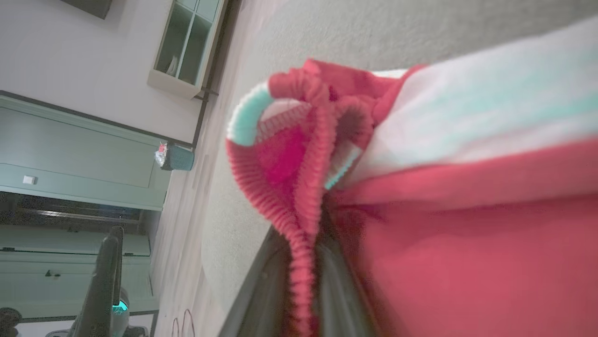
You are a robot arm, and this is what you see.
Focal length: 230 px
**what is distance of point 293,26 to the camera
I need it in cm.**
roughly 30.1 cm

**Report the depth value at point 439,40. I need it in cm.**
roughly 12.1 cm

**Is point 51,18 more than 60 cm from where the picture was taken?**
yes

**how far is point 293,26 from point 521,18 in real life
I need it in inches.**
roughly 10.7 in

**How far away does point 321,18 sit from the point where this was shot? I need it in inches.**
roughly 9.4 in

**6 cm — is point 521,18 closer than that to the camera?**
no

